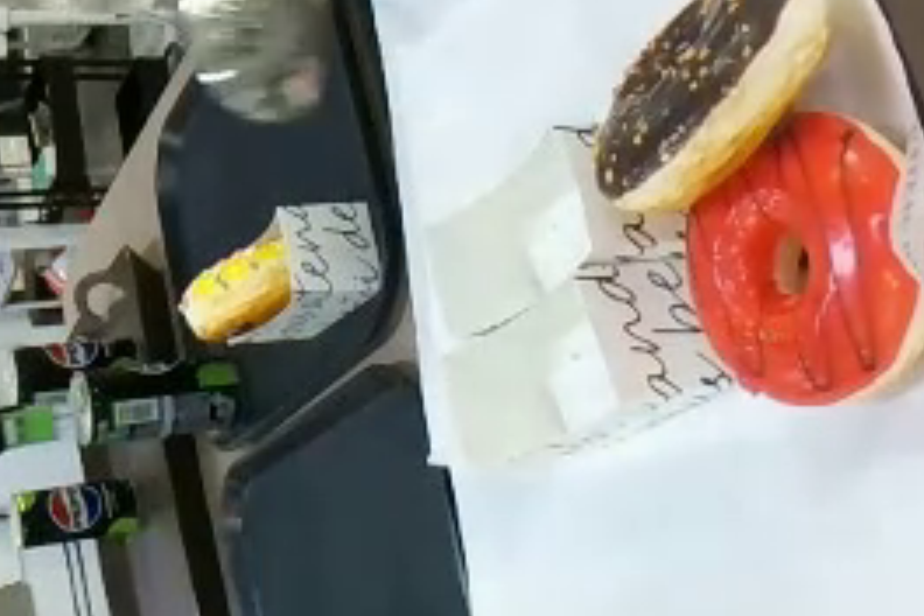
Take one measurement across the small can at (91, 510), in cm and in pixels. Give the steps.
True span ≈ 10.5 cm
Edge pixels: (20, 519), (135, 506)
Span in the image = √((135 − 20)² + (519 − 506)²) = 116 px
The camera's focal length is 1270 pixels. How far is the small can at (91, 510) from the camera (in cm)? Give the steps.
Depth = focal length × true span ÷ span in the image = 1270 × 10.5 ÷ 116 = 115.0 cm
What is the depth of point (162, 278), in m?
1.006
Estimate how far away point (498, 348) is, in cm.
53.7
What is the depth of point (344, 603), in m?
0.774
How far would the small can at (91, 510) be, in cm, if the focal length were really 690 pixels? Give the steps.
Depth = focal length × true span ÷ span in the image = 690 × 10.5 ÷ 116 = 62.5 cm
